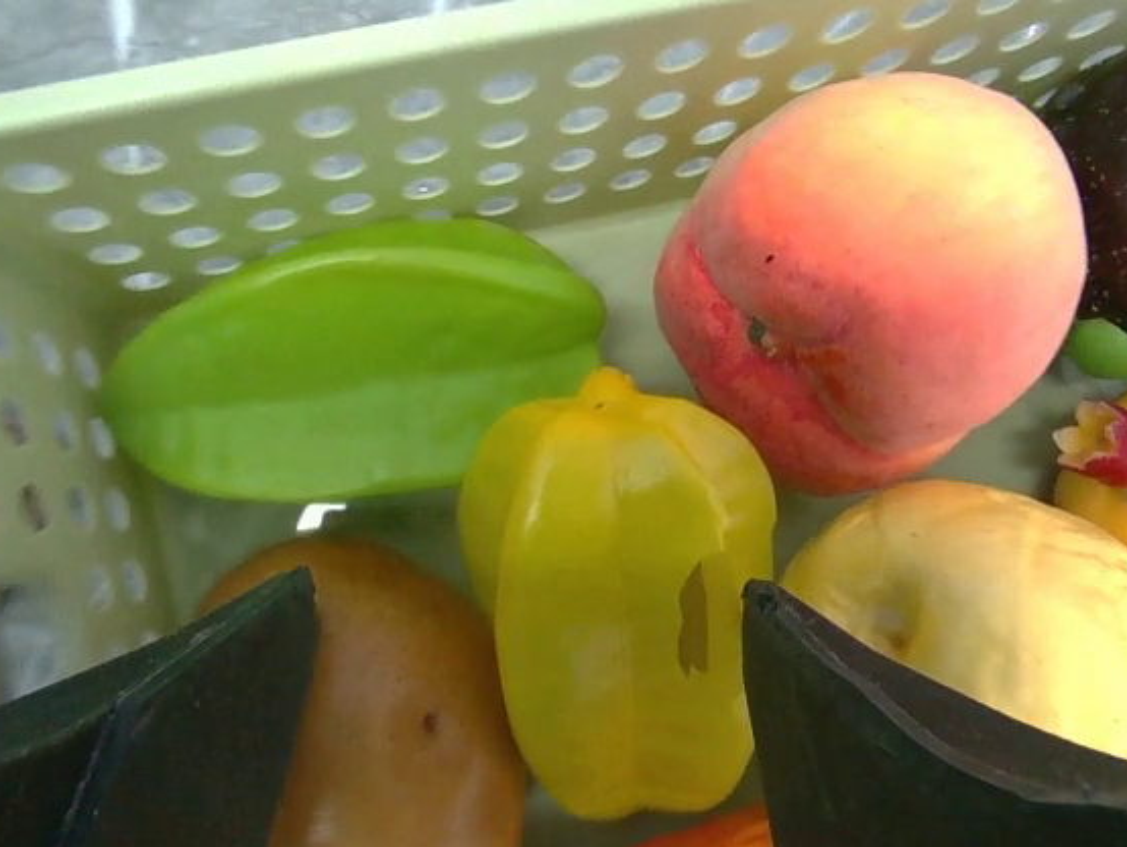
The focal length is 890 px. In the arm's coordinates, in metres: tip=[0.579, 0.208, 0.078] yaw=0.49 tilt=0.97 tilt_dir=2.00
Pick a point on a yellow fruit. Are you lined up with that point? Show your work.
Yellow fruit: pixel (615, 611)
Where the gripper would land, going straight down: (523, 595)
Offset right in the picture ≈ 0.016 m
Offset up in the picture ≈ -0.003 m
Picture right, in the arm's axes = (cos(yaw), sin(yaw)) = (cos(0.49), sin(0.49)) = (0.882, 0.471)
Picture up, in the arm's axes = (-sin(yaw), cos(yaw)) = (-0.471, 0.882)
Move = offset right × picture right + offset up × picture up = 0.016 × (0.882, 0.471) + (-0.003) × (-0.471, 0.882) = (0.016, 0.005) m
Target = tip + move = (0.579, 0.208) + (0.016, 0.005) = (0.595, 0.213) m
Distance to move = √(0.016² + 0.005²) = 0.017 m
Lined up (within 0.02 m)? 0.017 < 0.02, so yes
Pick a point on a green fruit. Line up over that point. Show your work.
Green fruit: pixel (350, 367)
Where the gripper would land, going straight down: (523, 595)
Offset right in the picture ≈ -0.031 m
Offset up in the picture ≈ 0.040 m
Picture right, in the arm's axes = (cos(yaw), sin(yaw)) = (cos(0.49), sin(0.49)) = (0.882, 0.471)
Picture up, in the arm's axes = (-sin(yaw), cos(yaw)) = (-0.471, 0.882)
Move = offset right × picture right + offset up × picture up = -0.031 × (0.882, 0.471) + 0.040 × (-0.471, 0.882) = (-0.046, 0.021) m
Target = tip + move = (0.579, 0.208) + (-0.046, 0.021) = (0.533, 0.229) m
Distance to move = √((-0.046)² + 0.021²) = 0.051 m
Lined up already (within 0.02 m)? 0.051 ≥ 0.02, so no
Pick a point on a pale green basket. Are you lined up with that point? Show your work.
Pale green basket: pixel (190, 102)
Where the gripper would land, going straight down: (523, 595)
Offset right in the picture ≈ -0.049 m
Offset up in the picture ≈ 0.070 m
Picture right, in the arm's axes = (cos(yaw), sin(yaw)) = (cos(0.49), sin(0.49)) = (0.882, 0.471)
Picture up, in the arm's axes = (-sin(yaw), cos(yaw)) = (-0.471, 0.882)
Move = offset right × picture right + offset up × picture up = -0.049 × (0.882, 0.471) + 0.070 × (-0.471, 0.882) = (-0.076, 0.039) m
Target = tip + move = (0.579, 0.208) + (-0.076, 0.039) = (0.503, 0.247) m
Distance to move = √((-0.076)² + 0.039²) = 0.085 m
Lined up (within 0.02 m)? 0.085 ≥ 0.02, so no
